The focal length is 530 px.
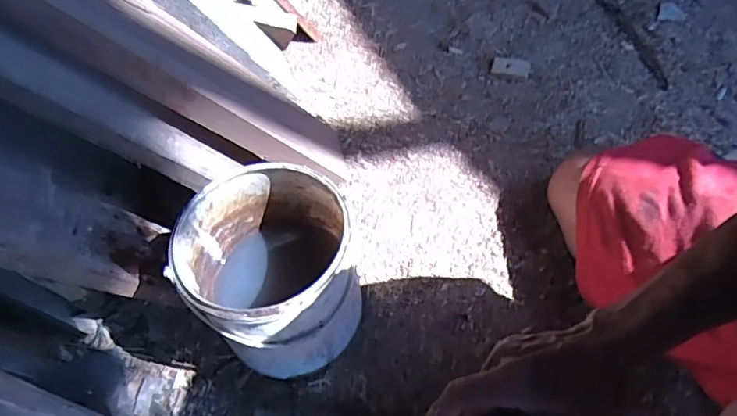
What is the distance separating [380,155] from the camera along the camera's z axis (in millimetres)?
811

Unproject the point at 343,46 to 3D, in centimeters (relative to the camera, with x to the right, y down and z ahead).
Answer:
(-4.3, -27.6, 91.1)

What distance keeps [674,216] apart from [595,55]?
0.467m

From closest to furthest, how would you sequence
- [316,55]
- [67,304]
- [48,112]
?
[48,112] < [67,304] < [316,55]

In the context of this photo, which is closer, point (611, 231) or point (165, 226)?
point (611, 231)

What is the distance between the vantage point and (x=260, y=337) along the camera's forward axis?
0.522 metres

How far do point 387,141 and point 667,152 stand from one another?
14.95 inches

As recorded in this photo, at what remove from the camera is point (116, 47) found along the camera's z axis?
18.79 inches

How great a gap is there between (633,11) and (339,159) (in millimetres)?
647

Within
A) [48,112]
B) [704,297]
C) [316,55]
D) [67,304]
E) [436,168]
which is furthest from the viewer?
[316,55]

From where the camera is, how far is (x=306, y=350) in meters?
0.566

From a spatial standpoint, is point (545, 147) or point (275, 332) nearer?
point (275, 332)

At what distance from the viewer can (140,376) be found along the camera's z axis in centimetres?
65.0

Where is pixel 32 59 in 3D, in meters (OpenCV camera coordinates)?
(-0.291, -0.128, 0.461)

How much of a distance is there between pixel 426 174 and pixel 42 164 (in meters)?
0.488

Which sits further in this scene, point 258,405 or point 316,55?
point 316,55

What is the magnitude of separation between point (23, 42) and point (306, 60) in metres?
0.489

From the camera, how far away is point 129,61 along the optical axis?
494mm

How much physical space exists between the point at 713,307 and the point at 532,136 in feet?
1.602

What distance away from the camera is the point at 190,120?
0.579 meters

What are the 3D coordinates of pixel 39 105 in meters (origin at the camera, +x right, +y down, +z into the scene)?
(-0.281, -0.087, 0.455)

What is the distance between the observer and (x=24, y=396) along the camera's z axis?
47.0 cm

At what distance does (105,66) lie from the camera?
492 mm
